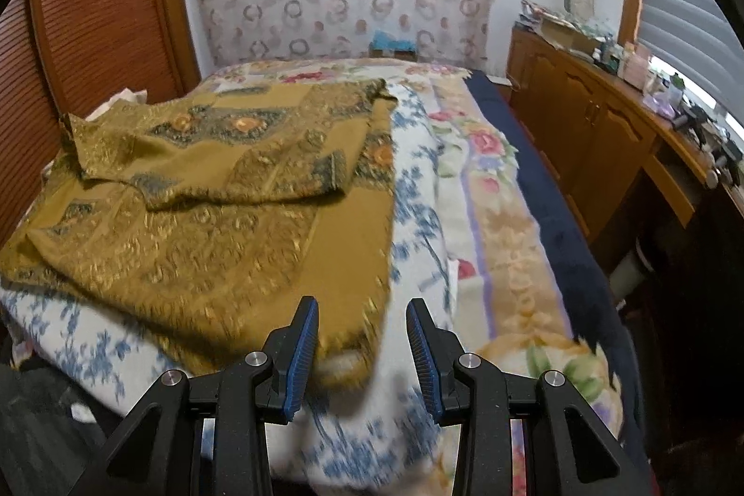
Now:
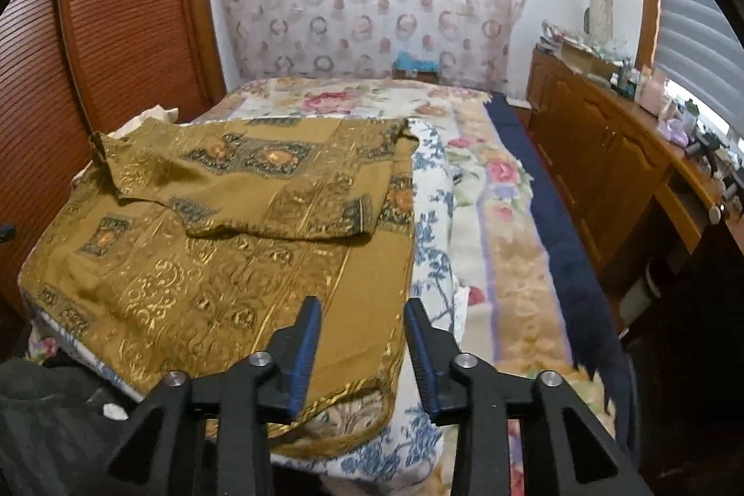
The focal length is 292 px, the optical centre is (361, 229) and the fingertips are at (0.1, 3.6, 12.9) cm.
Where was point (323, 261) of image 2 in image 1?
[291, 224]
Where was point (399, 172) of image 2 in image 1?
[376, 129]
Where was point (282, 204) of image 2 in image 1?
[246, 166]
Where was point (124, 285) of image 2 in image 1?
[78, 263]
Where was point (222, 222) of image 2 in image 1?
[181, 190]
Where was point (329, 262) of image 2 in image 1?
[298, 224]
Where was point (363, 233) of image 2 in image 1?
[336, 190]
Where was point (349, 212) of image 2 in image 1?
[319, 168]
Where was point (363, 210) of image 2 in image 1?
[336, 166]
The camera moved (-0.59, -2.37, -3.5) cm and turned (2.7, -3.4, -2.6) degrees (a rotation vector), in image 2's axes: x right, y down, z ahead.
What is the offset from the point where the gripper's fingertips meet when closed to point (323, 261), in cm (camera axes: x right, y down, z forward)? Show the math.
Match in image 1: (291, 224)
Lens distortion: small
Corrected for the turn = (291, 224) rotated by (-2.7, 3.4, 2.6) degrees = (309, 235)
Disparity in y = 235 - 261 = -26 px
Pixels from centre = 235 - 229 = 6 px
Depth = (focal length × move down - pixels from centre × move ahead) / disparity = (292 × (-2.37) - 6 × (-3.5)) / (-26) = (-692.04 - (-21)) / (-26) = -671.04 / (-26) = 25.8 cm
Right of the camera = (x - centre x) × depth / focal length = (323 - 361) × 25.8 / 292 = -3.4 cm
Down from the camera = (y - centre y) × depth / focal length = (261 - 229) × 25.8 / 292 = 2.8 cm
Offset = (right, down, depth) - fingertips = (-3.4, 2.8, 25.8) - (0.1, 3.6, 12.9) = (-3.5, -0.8, 12.9) cm
Is that point where the fingertips would close? no
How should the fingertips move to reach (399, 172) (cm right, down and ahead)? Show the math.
Match in image 1: (376, 129)
Lens distortion: too large to triangulate
Depth by eye ≈ 33.3 cm
Right of the camera = (x - centre x) × depth / focal length = (399 - 361) × 33.3 / 292 = 4.3 cm
Down from the camera = (y - centre y) × depth / focal length = (172 - 229) × 33.3 / 292 = -6.5 cm
Offset = (right, down, depth) - fingertips = (4.3, -6.5, 33.3) - (0.1, 3.6, 12.9) = (4.2, -10.1, 20.4) cm
Is that point where the fingertips would close? no
